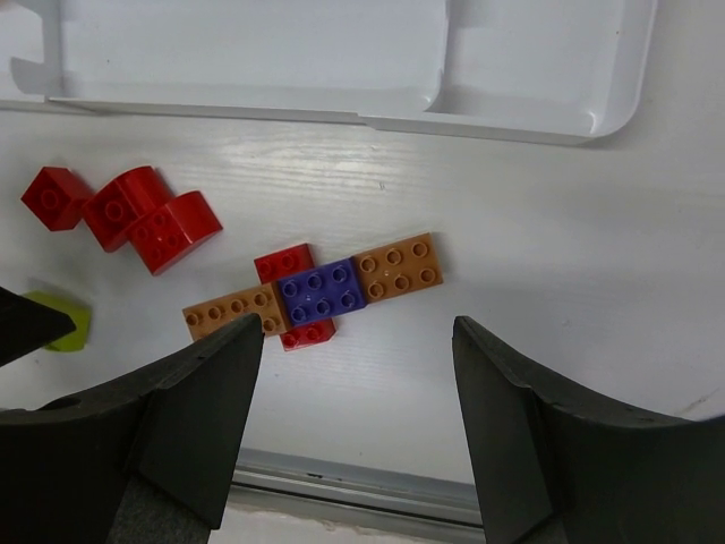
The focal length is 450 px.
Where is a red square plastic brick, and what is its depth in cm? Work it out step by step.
Position in the image: (57, 195)
Edge pixels: (41, 221), (74, 175)
Span in pixels = sqrt((74 - 41)^2 + (221 - 175)^2) = 57 px
Actual span: about 3.8 cm
Depth = focal length * actual span / span in pixels = 450 * 3.8 / 57 = 30.0 cm
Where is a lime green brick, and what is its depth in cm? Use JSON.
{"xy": [82, 312], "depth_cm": 32.9}
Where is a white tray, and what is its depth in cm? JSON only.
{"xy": [529, 70], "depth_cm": 24.9}
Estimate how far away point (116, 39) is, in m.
0.29
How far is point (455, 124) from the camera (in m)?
0.23
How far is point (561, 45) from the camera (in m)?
0.24
